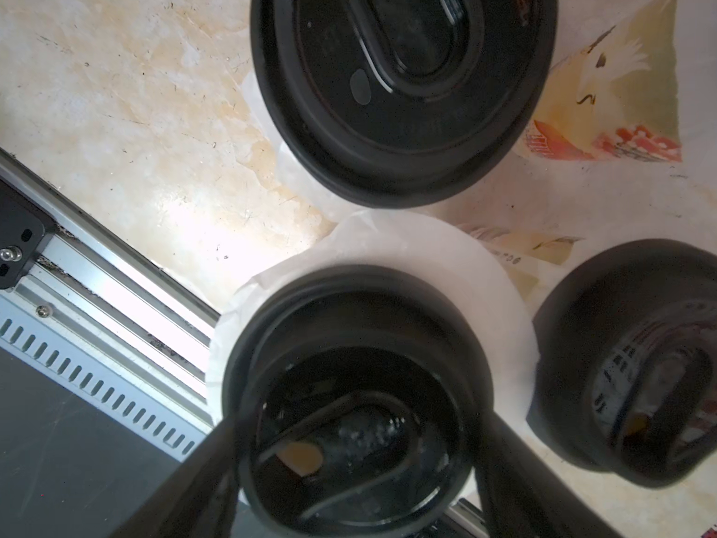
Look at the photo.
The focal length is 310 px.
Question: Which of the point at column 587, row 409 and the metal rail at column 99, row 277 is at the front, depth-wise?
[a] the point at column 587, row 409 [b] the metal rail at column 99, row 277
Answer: a

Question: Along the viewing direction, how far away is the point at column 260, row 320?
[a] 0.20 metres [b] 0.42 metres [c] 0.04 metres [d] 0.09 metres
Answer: d

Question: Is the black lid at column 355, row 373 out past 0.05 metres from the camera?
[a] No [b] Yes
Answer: b

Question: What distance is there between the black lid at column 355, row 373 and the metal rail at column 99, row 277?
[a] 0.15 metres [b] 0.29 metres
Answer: b

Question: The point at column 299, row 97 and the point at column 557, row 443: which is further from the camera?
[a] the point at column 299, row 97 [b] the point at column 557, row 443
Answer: b

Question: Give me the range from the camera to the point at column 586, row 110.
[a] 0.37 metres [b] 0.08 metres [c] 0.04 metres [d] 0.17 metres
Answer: d

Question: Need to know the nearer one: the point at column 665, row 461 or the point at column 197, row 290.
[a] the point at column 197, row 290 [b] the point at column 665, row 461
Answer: b

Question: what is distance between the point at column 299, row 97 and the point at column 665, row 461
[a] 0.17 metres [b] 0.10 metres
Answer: a

